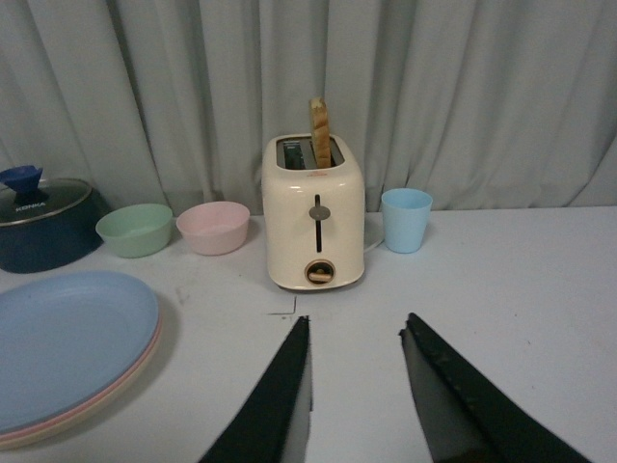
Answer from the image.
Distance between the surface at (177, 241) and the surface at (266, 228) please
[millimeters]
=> roughly 246 millimeters
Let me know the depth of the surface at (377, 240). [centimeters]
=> roughly 65.6 centimeters
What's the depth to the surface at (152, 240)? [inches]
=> roughly 25.1 inches
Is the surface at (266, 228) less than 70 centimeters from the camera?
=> yep
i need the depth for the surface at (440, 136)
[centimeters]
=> roughly 64.4 centimeters
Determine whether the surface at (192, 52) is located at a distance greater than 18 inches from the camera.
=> yep
